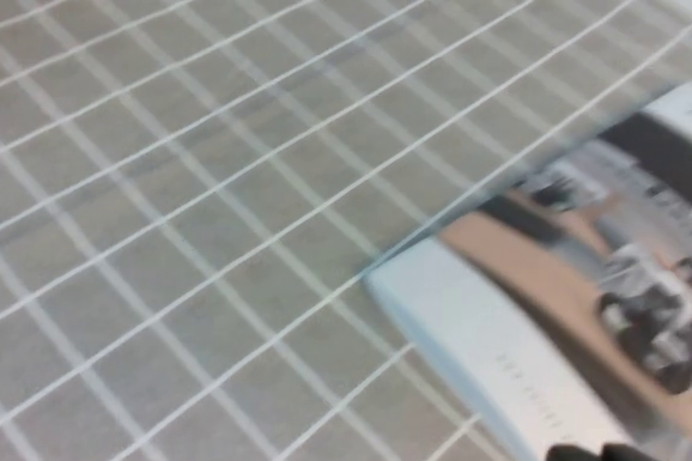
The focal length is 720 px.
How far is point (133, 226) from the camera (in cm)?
38.9
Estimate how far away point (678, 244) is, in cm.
41.2
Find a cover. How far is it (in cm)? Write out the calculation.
Pixel: (544, 299)
Edge pixels: (526, 177), (675, 443)
Apparent span = sqrt((675 - 526)**2 + (443 - 177)**2) = 305 px
Real span ~ 16.6 cm
Depth = focal length * real span / apparent span = 720 * 16.6 / 305 = 39.2 cm
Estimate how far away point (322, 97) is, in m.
0.454
